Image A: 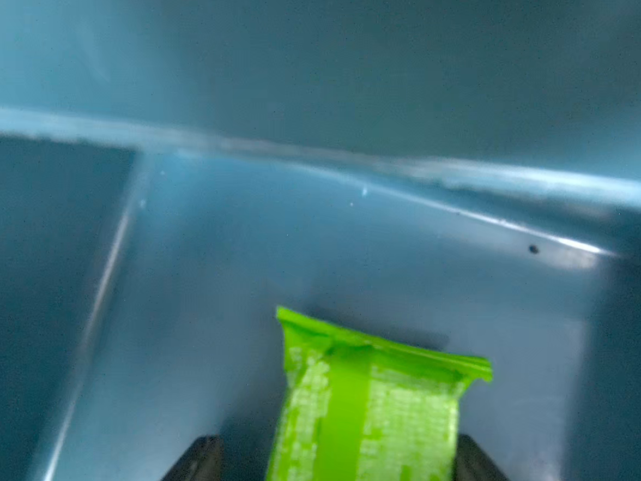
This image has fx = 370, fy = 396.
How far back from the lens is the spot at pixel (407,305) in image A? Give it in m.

0.106

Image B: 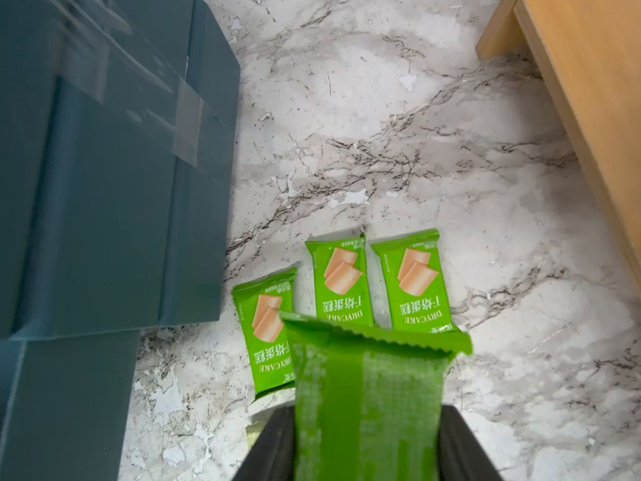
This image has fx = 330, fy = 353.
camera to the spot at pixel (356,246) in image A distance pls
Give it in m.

0.110

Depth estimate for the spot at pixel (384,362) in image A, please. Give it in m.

0.085

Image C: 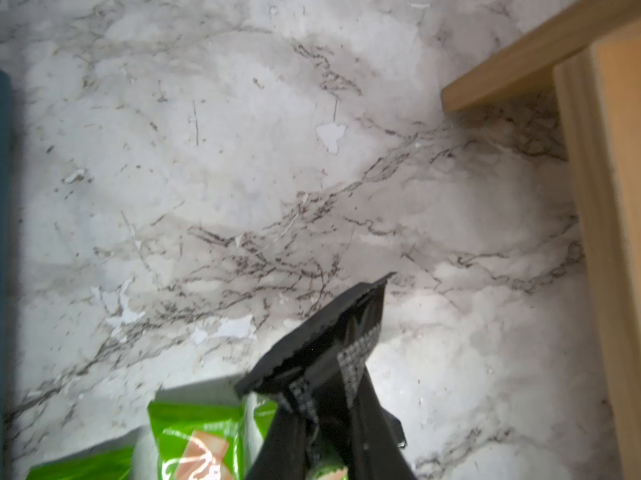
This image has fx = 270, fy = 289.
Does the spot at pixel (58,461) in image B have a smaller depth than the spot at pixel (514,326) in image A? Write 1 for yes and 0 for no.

0

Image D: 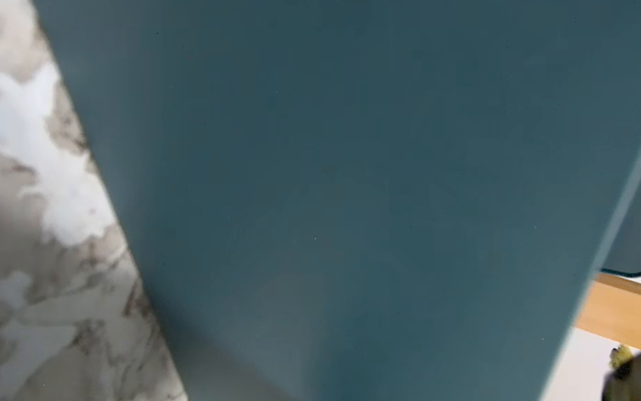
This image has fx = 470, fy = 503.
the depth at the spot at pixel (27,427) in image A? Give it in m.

0.091

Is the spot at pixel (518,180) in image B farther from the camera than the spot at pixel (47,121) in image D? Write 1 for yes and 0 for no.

1

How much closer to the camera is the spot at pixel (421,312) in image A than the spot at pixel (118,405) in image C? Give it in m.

0.031

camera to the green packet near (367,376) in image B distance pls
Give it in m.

0.082

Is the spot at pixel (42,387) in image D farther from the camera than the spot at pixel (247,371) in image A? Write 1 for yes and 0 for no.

0

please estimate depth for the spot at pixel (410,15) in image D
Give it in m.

0.047

